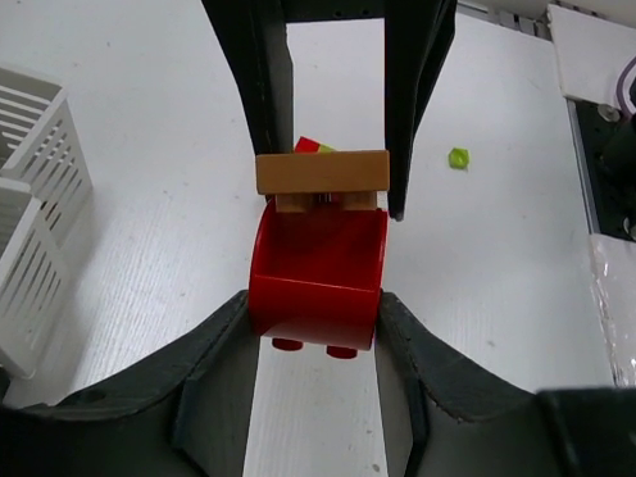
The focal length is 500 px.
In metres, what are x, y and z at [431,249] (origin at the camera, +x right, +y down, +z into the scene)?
(0.103, 0.010, 0.453)

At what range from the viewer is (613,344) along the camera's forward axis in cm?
43.9

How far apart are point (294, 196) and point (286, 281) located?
0.02 metres

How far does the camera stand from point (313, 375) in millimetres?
372

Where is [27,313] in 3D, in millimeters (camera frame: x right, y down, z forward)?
(-175, 45, 305)

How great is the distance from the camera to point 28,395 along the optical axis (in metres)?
0.33

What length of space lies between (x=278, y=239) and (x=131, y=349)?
0.885 ft

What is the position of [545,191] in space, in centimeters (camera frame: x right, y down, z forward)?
(24.1, -5.0, 52.2)

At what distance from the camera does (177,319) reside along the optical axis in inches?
14.64

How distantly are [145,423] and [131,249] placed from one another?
13.96 inches

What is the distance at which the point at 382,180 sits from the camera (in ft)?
0.38

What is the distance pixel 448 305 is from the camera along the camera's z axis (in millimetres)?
426

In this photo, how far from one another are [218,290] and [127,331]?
0.07 meters

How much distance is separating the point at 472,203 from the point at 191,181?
0.880 feet

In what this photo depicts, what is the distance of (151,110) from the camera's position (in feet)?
1.53

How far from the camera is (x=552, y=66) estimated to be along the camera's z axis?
2.108 feet

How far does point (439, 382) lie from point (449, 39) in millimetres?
137

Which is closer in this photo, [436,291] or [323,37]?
[436,291]

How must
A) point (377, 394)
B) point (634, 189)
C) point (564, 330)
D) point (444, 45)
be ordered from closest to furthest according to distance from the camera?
point (444, 45), point (377, 394), point (564, 330), point (634, 189)

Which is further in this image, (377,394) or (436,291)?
(436,291)

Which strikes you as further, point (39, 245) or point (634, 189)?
point (634, 189)

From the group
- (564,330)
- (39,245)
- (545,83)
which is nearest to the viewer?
(39,245)

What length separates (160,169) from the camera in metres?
0.44
